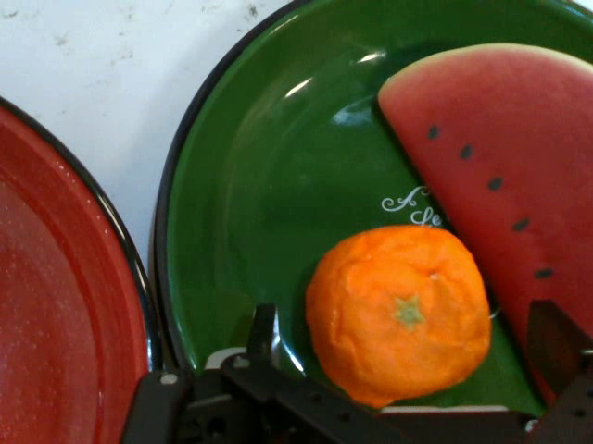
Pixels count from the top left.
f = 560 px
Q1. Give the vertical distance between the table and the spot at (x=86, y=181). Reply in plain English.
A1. It's 3.6 centimeters up.

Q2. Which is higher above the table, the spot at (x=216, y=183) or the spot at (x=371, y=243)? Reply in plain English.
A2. It's the spot at (x=371, y=243).

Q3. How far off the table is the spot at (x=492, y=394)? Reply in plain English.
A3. It's 0.0 centimeters up.

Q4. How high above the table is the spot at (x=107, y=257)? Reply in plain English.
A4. It's 3.3 centimeters up.

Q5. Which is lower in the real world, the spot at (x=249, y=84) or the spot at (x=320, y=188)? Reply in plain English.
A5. It's the spot at (x=320, y=188).

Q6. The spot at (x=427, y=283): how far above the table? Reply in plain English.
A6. Its height is 5.0 centimeters.

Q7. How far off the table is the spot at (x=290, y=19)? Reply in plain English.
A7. Its height is 3.0 centimeters.

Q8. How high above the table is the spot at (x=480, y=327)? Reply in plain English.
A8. Its height is 4.7 centimeters.

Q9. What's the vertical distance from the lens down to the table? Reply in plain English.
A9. The camera is at 22.3 centimeters.

